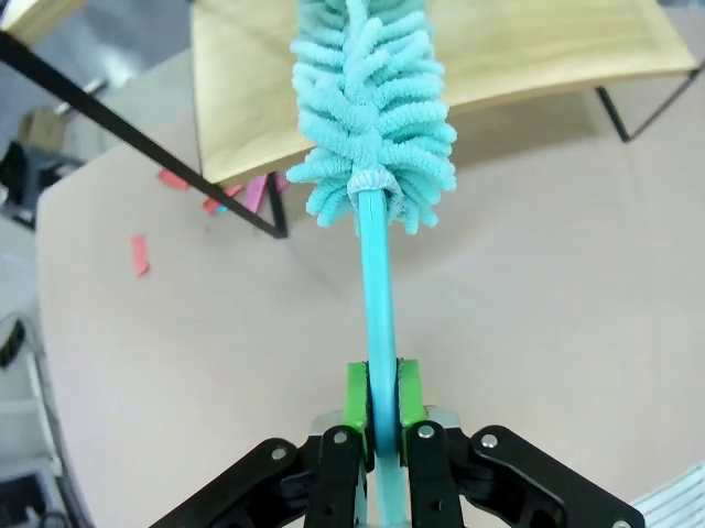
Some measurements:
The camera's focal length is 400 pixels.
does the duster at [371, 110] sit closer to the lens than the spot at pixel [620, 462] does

yes

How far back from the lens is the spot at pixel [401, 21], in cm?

13.1 centimetres

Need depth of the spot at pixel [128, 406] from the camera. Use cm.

41.2 centimetres

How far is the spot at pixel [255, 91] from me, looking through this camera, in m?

0.256 metres

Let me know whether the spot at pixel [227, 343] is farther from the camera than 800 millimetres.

no

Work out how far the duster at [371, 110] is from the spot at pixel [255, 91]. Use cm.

16.3 centimetres

